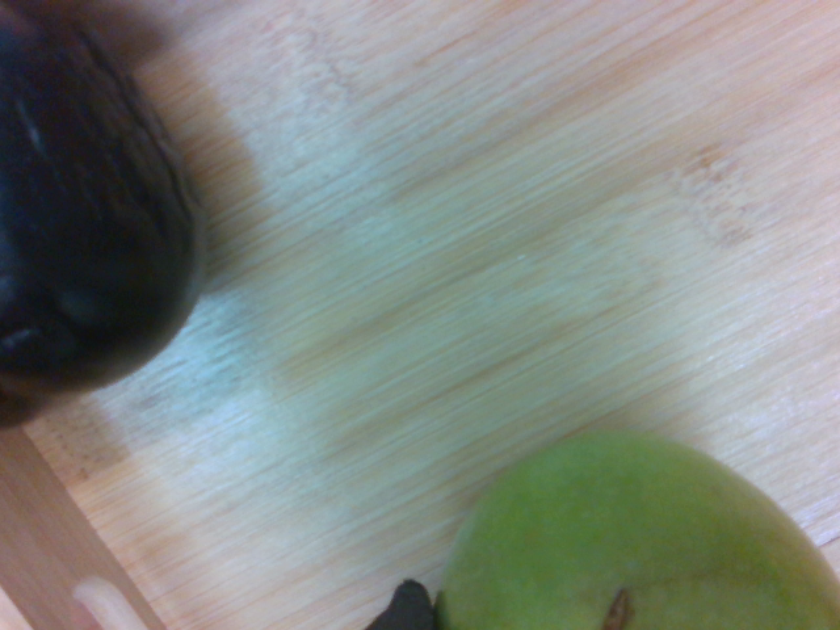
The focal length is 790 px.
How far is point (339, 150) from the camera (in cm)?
15.0
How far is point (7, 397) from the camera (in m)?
0.116
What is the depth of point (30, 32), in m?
0.111
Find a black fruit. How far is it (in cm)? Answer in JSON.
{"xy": [103, 226], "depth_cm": 11.3}
